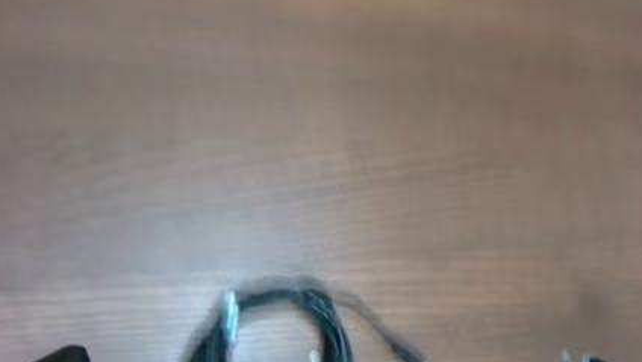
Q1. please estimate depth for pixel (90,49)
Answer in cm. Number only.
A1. 43.9

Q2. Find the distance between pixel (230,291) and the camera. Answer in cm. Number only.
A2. 39.5

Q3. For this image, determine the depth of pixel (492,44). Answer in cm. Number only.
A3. 64.0

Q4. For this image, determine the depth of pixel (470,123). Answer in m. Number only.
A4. 0.567

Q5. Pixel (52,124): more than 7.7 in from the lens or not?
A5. Yep

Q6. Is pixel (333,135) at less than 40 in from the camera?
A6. Yep

